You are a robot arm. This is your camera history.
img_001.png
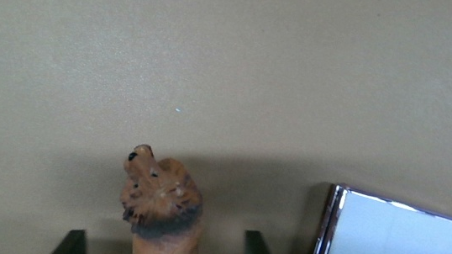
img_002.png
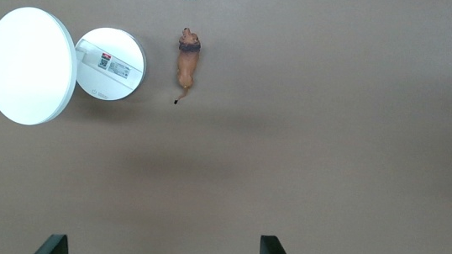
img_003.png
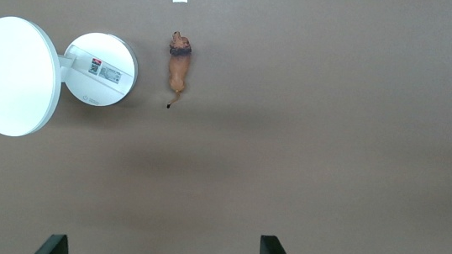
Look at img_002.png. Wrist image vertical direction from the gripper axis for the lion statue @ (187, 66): up
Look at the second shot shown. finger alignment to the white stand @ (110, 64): 5 in left and 5 in up
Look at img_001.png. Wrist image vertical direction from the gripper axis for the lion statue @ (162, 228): up
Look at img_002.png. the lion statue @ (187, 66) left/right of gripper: right
